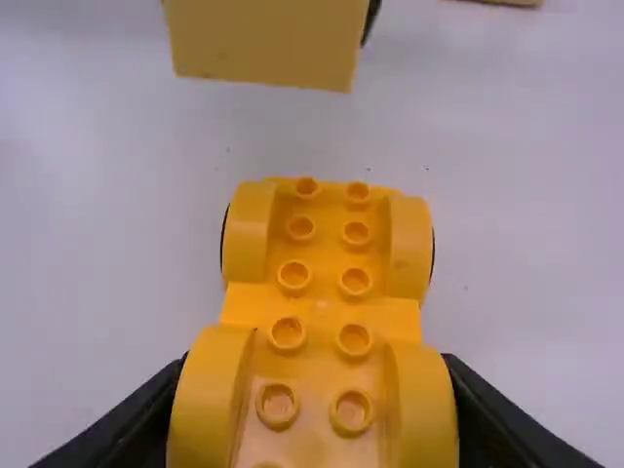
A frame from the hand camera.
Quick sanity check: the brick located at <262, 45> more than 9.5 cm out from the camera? no
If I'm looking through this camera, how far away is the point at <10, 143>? 16.1 cm
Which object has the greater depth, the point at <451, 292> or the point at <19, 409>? the point at <451, 292>
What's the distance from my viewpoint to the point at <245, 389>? 8.1 cm
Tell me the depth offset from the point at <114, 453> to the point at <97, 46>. 16.4 cm
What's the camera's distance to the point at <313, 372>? 8.5 cm
